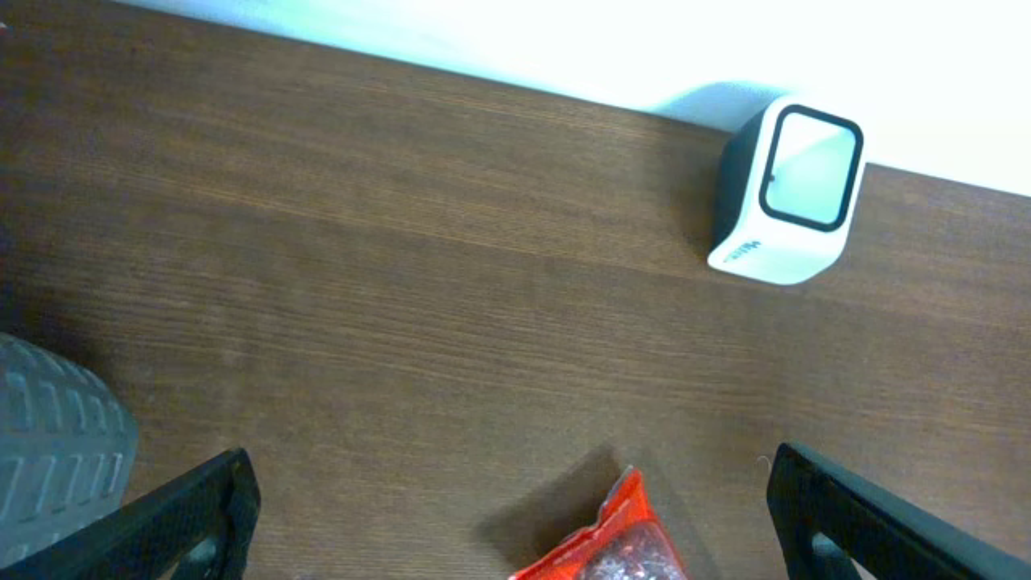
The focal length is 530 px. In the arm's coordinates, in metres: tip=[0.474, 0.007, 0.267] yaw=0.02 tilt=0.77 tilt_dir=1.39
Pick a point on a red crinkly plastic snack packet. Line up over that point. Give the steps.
Red crinkly plastic snack packet: pixel (617, 550)
Spot straight below the gripper: (437, 458)
Offset right in the image ≈ 0.115 m
Offset up in the image ≈ -0.055 m
Image right, in the arm's axes = (cos(yaw), sin(yaw)) = (cos(0.02), sin(0.02)) = (1.000, 0.020)
Image up, in the arm's axes = (-sin(yaw), cos(yaw)) = (-0.020, 1.000)
Move = offset right · image right + offset up · image up = 0.115 · (1.000, 0.020) + (-0.055) · (-0.020, 1.000) = (0.116, -0.053) m
Target = tip + move = (0.474, 0.007) + (0.116, -0.053) = (0.590, -0.046) m
Length of the move = √(0.116² + (-0.053)²) = 0.128 m
Already lined up (within 0.02 m)? 0.128 ≥ 0.02, so no
